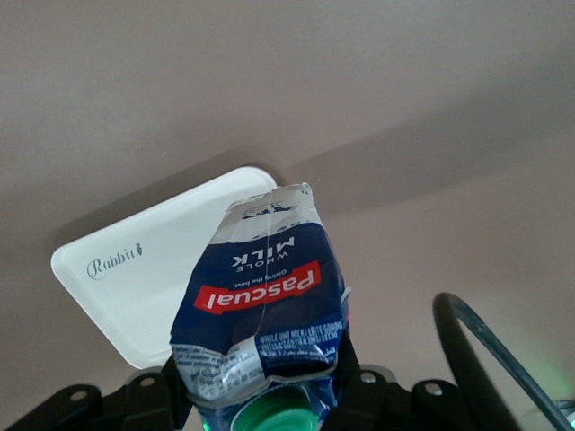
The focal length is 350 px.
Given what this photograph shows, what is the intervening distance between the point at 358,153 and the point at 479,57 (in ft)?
0.494

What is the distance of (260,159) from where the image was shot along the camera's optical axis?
1.271ft

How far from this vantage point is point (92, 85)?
13.96 inches

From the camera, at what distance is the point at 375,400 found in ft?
0.332

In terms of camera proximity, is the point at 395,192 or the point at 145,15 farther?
the point at 395,192

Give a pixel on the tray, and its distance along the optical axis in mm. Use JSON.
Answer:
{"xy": [135, 287], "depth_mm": 444}

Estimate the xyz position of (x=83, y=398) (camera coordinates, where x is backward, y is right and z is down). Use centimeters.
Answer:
(-10.2, -6.1, 5.4)

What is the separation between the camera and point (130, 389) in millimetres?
109

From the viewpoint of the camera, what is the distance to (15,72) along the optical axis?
1.148 ft

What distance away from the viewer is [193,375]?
12.6cm

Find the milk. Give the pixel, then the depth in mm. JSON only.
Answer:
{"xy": [265, 301], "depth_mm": 147}

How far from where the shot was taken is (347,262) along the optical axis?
0.442 meters

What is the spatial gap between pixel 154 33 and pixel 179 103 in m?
0.068

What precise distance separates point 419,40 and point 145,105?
0.286m

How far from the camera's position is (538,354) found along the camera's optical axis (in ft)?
1.660

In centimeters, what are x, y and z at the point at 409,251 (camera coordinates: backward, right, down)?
(-43.6, 15.0, 4.4)

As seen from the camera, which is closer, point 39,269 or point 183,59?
point 183,59

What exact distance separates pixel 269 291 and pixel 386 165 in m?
0.281

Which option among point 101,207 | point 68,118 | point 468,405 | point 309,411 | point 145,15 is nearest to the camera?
point 468,405
